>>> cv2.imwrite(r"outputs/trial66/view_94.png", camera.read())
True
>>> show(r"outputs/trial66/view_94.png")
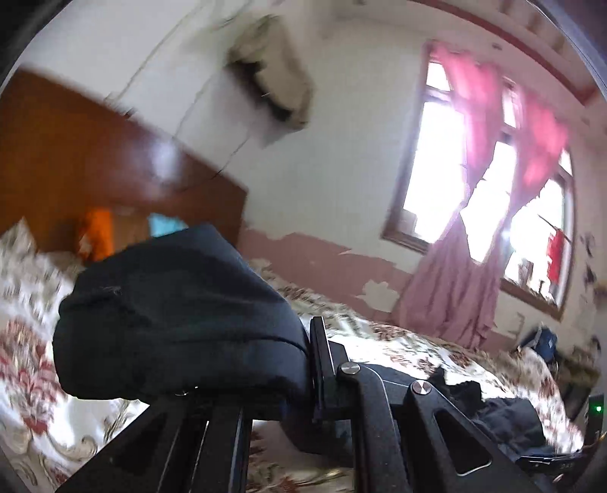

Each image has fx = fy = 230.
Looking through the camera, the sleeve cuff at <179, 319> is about 82 mm away.
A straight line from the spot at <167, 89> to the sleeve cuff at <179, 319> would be 993 mm long.
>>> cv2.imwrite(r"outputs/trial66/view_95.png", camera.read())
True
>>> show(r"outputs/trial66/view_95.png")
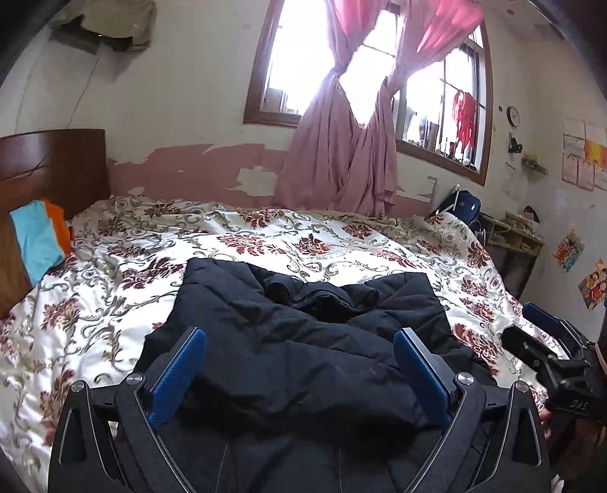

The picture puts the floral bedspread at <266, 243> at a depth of 664 mm.
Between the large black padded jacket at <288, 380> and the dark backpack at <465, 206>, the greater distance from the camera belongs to the dark backpack.
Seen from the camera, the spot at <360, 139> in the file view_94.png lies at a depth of 1321 mm.
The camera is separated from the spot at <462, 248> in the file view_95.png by 1008 mm.
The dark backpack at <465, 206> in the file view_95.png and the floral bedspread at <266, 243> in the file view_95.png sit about 1255 mm from each other.
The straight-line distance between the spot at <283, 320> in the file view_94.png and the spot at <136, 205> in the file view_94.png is 788 mm.
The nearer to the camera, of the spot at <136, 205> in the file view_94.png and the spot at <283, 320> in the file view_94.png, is the spot at <283, 320> in the file view_94.png.
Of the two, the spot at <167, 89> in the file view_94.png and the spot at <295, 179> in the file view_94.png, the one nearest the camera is the spot at <167, 89> in the file view_94.png.
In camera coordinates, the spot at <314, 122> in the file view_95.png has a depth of 1054 mm.
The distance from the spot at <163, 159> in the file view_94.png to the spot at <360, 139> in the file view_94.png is 1167 mm.
